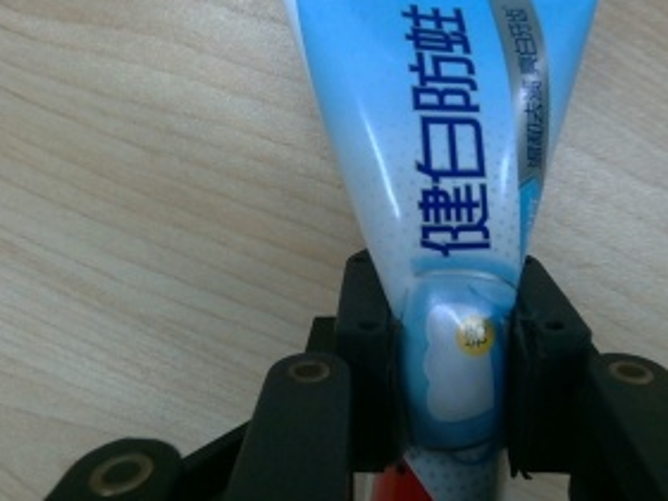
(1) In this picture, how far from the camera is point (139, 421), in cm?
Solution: 13.0 centimeters
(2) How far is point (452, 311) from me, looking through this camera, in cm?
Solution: 7.6 centimeters
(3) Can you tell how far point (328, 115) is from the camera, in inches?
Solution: 3.2 inches
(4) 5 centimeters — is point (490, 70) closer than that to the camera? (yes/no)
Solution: No
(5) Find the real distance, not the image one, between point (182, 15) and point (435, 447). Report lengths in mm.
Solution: 103 millimeters
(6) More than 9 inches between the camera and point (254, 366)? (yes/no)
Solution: No
